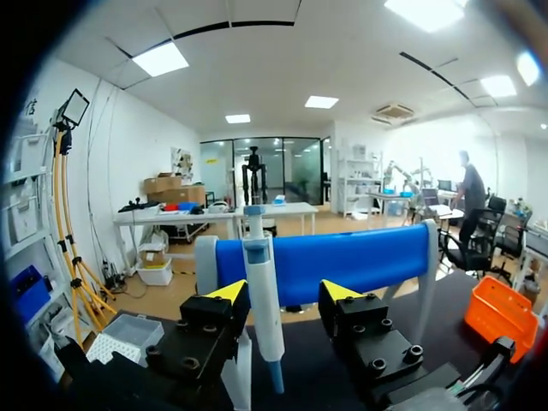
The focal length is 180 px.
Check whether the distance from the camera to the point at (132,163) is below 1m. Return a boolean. false
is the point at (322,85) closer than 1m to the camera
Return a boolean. false
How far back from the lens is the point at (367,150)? 4.38m
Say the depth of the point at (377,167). 4.42m
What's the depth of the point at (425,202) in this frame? 1.57m
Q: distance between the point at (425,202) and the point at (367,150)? 3.33m
